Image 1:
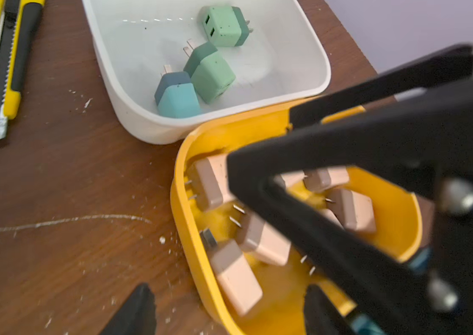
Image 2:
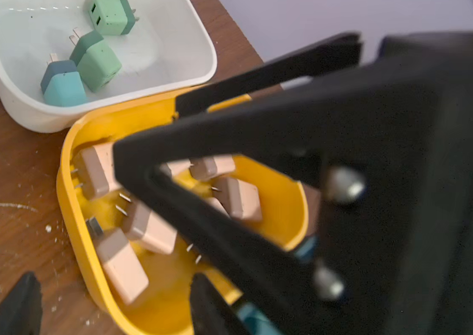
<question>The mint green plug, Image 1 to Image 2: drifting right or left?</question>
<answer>left</answer>
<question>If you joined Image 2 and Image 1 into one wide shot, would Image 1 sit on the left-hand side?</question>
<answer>yes</answer>
